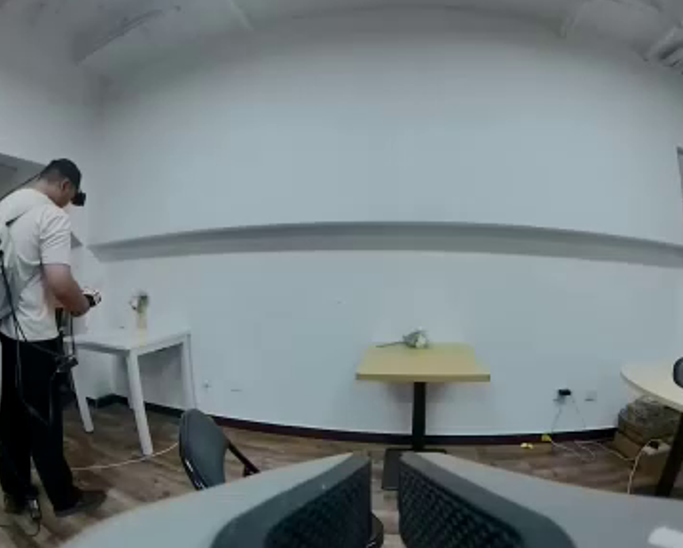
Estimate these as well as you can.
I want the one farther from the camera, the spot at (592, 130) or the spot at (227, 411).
The spot at (227, 411)

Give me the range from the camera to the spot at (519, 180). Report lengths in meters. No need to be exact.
1.6m

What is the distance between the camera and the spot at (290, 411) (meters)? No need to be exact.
2.0m

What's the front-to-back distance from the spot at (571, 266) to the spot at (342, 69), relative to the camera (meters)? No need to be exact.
0.3m

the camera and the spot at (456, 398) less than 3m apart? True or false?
True

